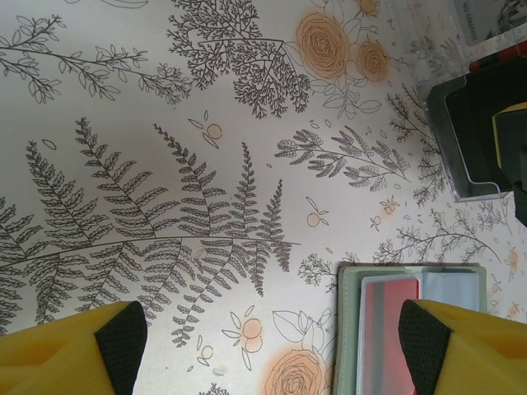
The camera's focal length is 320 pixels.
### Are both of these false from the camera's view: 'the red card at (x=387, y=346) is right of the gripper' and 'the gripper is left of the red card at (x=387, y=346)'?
no

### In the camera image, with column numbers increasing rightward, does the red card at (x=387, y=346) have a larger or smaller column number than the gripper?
larger

